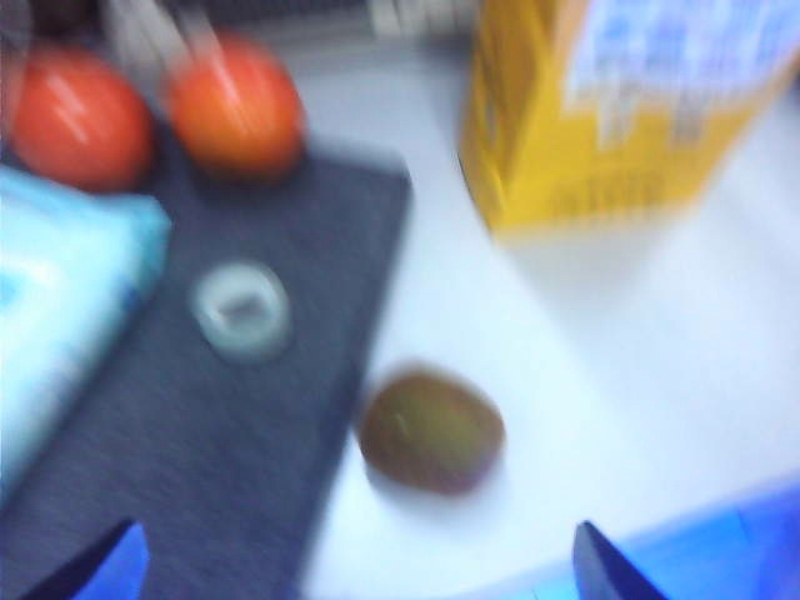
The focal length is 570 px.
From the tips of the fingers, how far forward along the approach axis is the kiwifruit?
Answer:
~13.1 cm
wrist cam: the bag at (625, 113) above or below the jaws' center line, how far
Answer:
up by 2.0 cm
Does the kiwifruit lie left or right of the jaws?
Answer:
right
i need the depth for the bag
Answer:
~30.1 cm
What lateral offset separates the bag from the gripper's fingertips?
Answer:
right by 12.0 cm
